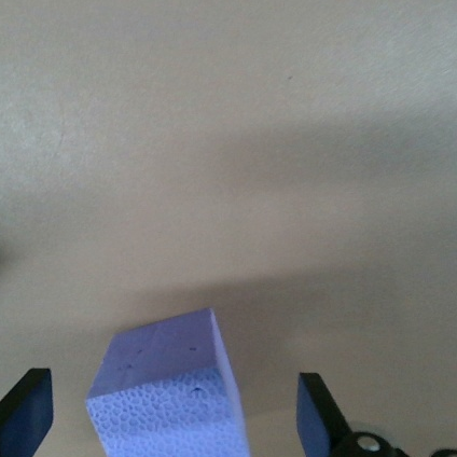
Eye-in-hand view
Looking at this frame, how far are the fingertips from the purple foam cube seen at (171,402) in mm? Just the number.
21
